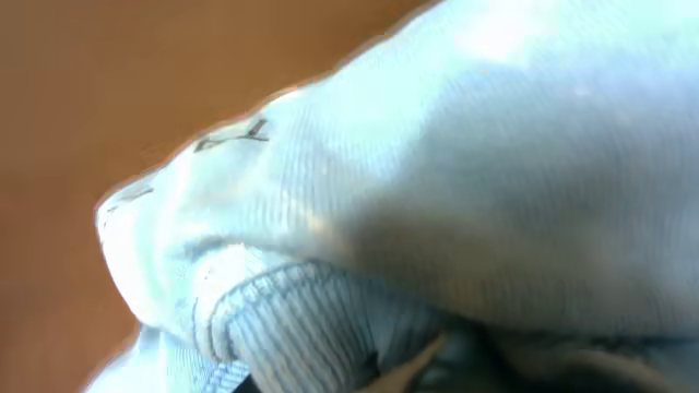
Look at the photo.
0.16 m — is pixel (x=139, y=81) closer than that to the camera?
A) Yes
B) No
B)
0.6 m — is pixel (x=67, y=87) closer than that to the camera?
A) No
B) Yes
B)
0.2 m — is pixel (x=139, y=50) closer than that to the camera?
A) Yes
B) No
B)
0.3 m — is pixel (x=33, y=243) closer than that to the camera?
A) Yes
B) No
B)
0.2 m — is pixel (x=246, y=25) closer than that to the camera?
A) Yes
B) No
B)
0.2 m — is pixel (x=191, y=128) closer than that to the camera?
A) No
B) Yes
A)
